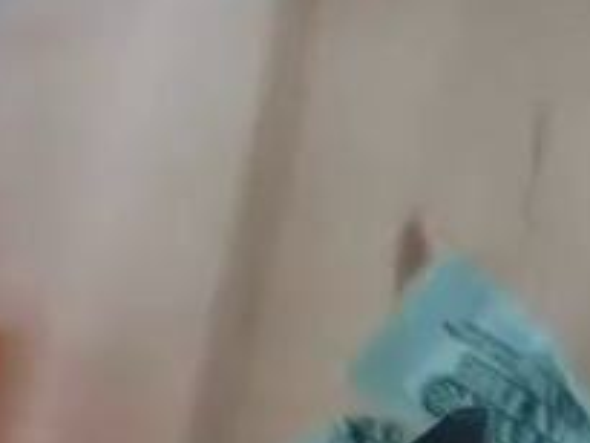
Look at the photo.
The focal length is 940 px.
The depth of the point at (464,56) is 23.6cm.
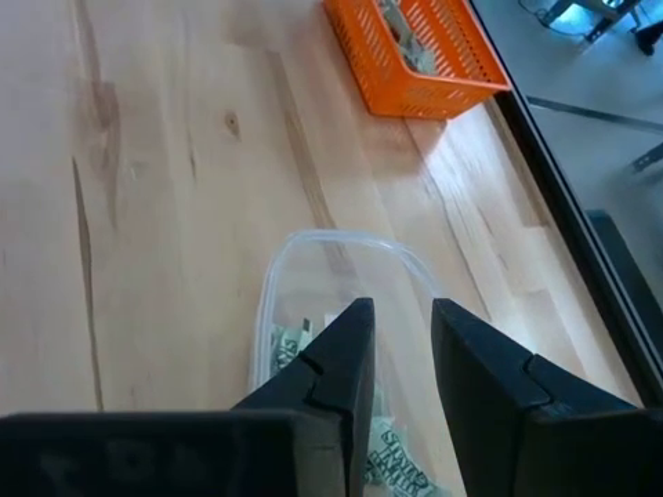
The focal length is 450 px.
The depth of the point at (518,377) is 6.7cm.
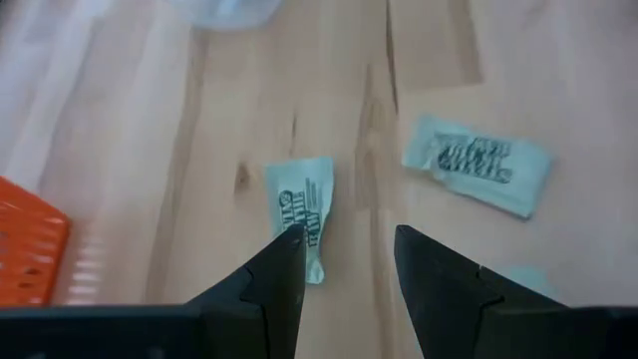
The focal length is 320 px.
The depth of the point at (16,311) is 3.5cm.
